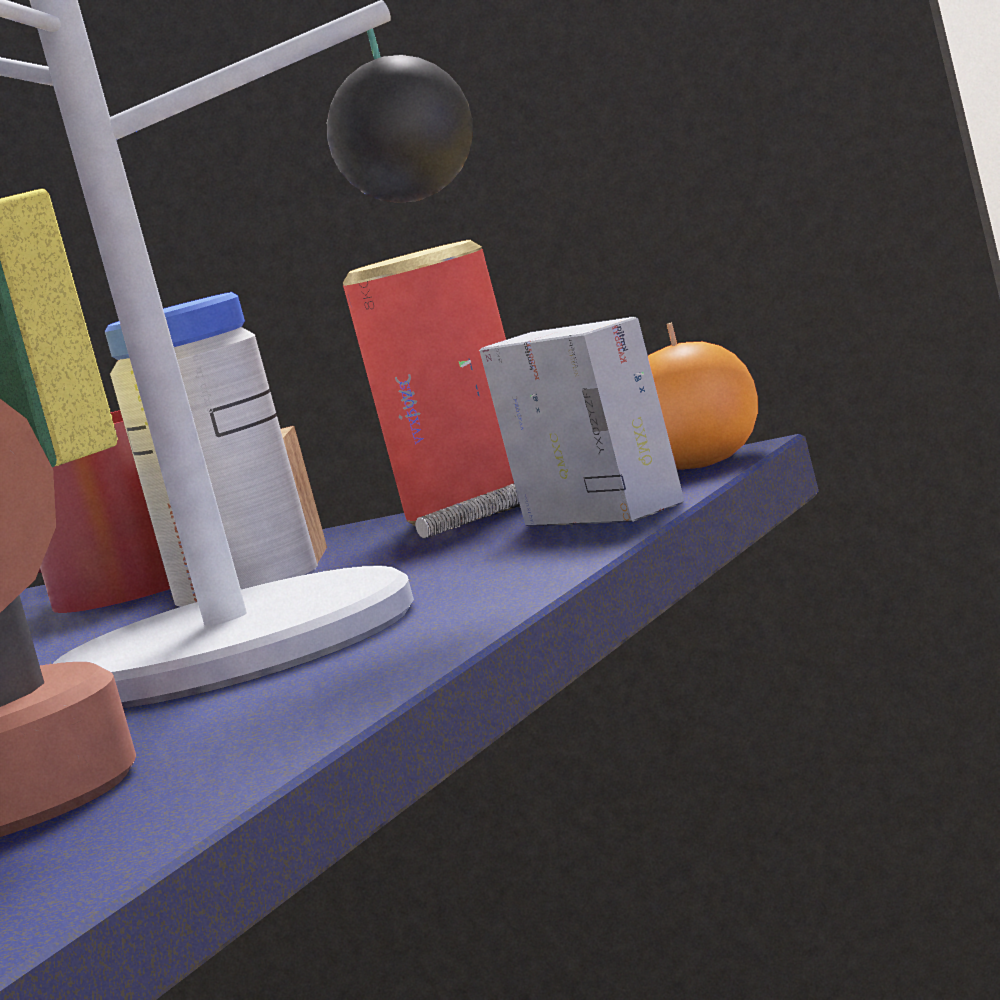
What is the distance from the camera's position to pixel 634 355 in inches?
44.87

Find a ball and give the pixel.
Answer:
(399, 129)

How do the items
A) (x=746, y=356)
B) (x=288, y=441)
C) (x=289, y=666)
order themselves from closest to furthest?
(x=289, y=666) < (x=288, y=441) < (x=746, y=356)

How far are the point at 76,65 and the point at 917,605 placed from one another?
0.76 metres

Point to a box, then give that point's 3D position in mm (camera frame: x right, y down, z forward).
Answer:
(582, 424), at (34, -31, 1145)

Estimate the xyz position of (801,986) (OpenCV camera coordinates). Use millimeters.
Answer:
(187, 301, 1724)

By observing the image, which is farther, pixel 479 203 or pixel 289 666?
pixel 479 203

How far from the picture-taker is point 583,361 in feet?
3.71

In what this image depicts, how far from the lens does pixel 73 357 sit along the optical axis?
112.7 centimetres

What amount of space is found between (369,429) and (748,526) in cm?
60.4

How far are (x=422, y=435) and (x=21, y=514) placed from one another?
42.5 centimetres

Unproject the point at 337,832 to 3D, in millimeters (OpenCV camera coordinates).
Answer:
(-48, 99, 830)

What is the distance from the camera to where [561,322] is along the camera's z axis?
1.69 m

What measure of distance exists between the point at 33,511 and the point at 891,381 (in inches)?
33.46

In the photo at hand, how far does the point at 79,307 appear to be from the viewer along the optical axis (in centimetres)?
113.2

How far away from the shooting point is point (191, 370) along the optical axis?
116.4 centimetres

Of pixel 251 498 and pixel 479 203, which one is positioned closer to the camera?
pixel 251 498

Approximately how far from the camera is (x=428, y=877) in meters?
1.81

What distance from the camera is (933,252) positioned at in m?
1.59
